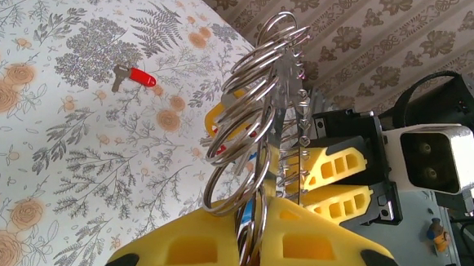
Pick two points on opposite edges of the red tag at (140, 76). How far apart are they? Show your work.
Real size ≈ 4.1 cm
Edges: (130, 72), (155, 83)
Size in the image = √((155 - 130)² + (83 - 72)²) = 27 px
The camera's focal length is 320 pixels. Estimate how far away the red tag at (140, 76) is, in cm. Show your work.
Depth = focal length · real size / size in the image = 320 · 4.1 / 27 = 48.6 cm
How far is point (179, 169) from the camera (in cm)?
46.5
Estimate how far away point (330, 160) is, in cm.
23.1
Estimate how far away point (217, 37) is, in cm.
70.4
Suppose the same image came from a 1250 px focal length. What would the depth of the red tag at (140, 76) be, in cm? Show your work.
Depth = focal length · real size / size in the image = 1250 · 4.1 / 27 = 189.8 cm
